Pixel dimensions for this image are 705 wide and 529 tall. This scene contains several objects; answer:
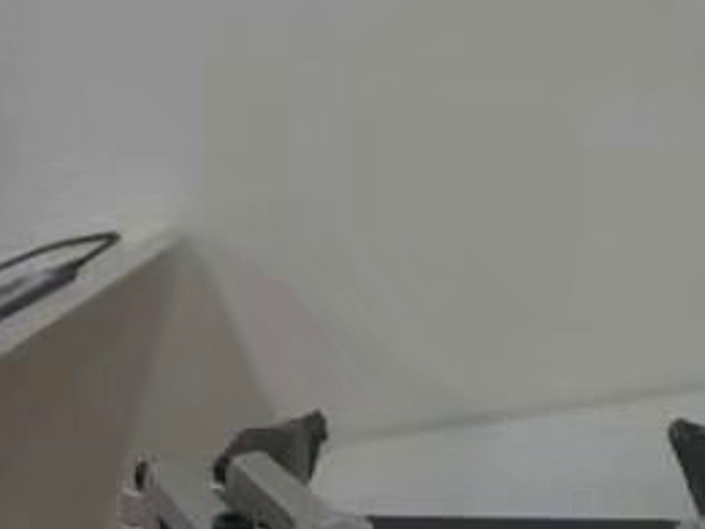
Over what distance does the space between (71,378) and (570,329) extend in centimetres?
42.2

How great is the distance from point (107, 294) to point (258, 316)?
13.2 centimetres

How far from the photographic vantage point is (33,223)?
30.36 inches

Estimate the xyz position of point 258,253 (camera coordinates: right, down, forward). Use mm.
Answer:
(-71, -9, 720)

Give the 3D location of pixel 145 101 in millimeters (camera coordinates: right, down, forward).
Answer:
(-159, -128, 719)

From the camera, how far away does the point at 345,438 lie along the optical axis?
0.731 m

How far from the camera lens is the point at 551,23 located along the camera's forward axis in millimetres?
620

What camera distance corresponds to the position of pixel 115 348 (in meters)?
0.777

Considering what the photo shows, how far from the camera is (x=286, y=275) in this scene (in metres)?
0.718

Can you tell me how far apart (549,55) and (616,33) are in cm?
5.0

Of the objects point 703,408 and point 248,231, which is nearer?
point 703,408

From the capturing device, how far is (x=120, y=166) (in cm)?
73.7

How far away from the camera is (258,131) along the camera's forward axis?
27.48 inches

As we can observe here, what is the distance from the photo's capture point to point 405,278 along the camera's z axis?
69.1cm

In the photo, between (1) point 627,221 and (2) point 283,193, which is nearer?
(1) point 627,221

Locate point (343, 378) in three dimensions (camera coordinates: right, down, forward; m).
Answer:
(-0.005, 0.090, 0.723)

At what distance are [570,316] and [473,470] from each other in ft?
0.445

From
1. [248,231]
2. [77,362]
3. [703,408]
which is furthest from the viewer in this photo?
[77,362]

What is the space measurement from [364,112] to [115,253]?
0.669ft

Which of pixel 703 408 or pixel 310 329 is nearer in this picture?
pixel 703 408

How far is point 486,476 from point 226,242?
0.274m

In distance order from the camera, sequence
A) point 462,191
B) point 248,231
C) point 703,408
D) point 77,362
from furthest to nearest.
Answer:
point 77,362 → point 248,231 → point 462,191 → point 703,408

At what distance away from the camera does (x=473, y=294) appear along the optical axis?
67.8 centimetres
